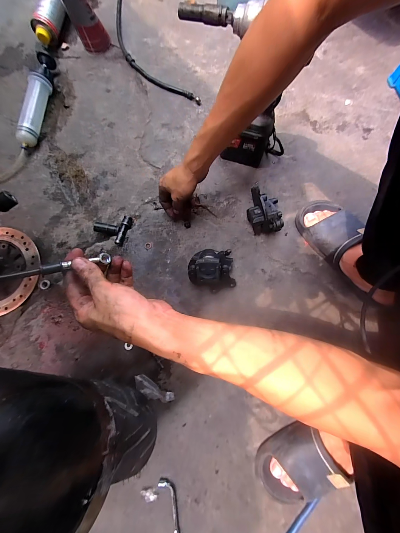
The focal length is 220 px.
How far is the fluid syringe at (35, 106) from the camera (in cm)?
59.8
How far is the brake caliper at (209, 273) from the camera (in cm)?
48.6
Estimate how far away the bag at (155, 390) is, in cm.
46.5
